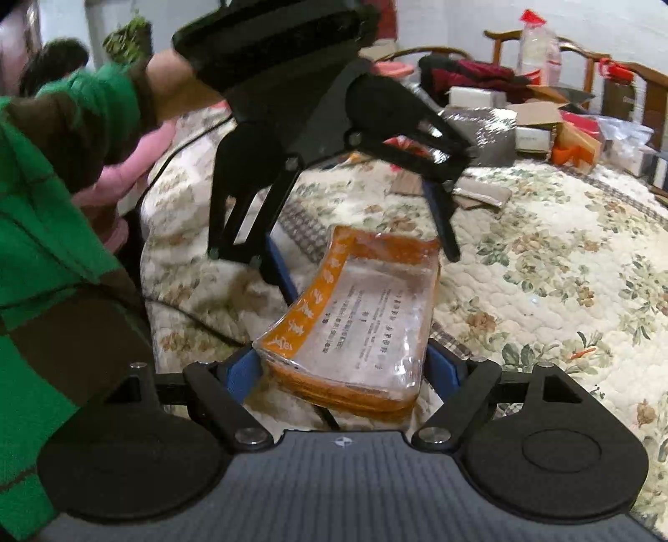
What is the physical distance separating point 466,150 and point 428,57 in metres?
0.300

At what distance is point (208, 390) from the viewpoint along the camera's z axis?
7.4 cm

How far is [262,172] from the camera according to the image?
168mm

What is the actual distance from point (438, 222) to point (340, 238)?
0.062 meters

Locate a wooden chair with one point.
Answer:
[580,54]

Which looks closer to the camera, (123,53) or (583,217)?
(583,217)

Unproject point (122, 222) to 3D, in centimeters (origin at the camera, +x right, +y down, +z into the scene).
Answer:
(-62.2, -13.0, 71.0)

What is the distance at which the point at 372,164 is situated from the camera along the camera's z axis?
0.362 m

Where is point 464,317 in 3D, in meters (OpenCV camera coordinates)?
(0.074, 0.029, 0.181)

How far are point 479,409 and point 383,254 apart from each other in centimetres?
11.5

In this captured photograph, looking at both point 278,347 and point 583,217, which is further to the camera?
point 583,217

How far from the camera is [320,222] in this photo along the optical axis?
28.1 centimetres

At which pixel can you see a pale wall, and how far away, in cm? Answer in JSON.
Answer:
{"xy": [459, 16], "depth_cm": 111.3}

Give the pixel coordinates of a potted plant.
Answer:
(129, 37)

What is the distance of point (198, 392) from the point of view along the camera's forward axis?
0.072m

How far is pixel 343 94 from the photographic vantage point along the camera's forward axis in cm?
15.6

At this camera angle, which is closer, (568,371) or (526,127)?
(568,371)

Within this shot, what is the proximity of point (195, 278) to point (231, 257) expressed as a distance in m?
0.090

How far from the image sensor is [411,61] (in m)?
1.476

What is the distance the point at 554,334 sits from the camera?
0.158m
